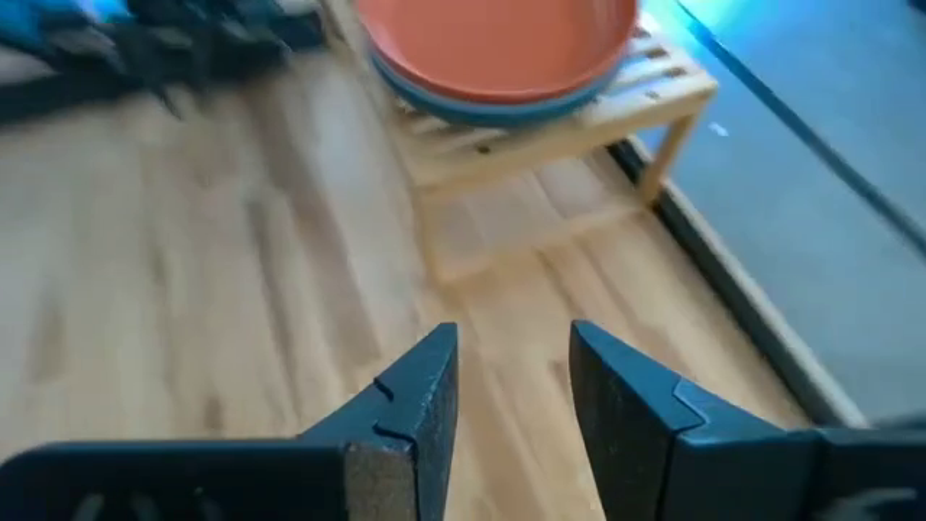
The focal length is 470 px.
> The terracotta plate located at x=492, y=35 and the blue plate located at x=478, y=106, which one is more close to the robot fingers? Reply in plain English.
Should be the blue plate.
